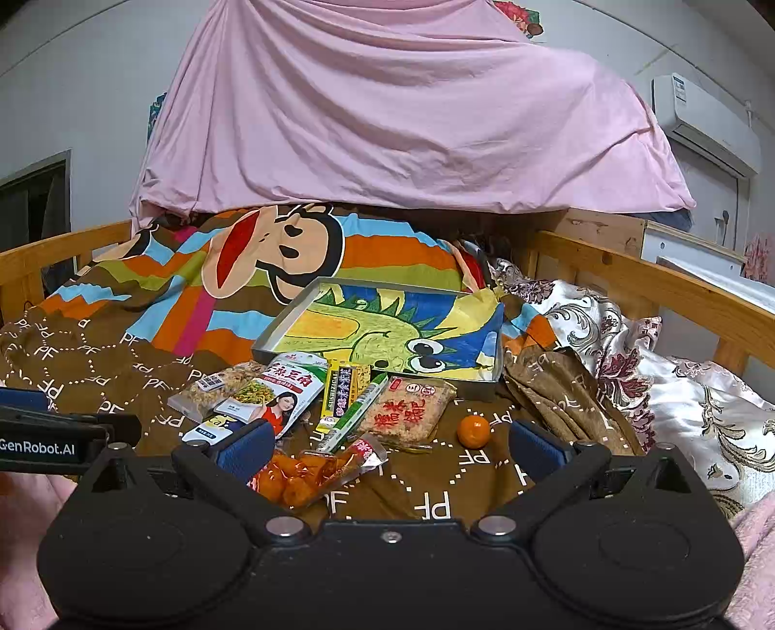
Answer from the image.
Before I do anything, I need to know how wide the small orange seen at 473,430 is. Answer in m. 0.036 m
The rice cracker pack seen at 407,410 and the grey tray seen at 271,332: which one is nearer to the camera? the rice cracker pack
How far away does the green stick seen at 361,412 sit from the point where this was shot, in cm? 38.2 cm
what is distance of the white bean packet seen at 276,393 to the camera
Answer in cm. 39.3 cm
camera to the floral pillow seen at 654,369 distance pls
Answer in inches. 12.4 in
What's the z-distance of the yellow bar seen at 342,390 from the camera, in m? 0.415 m
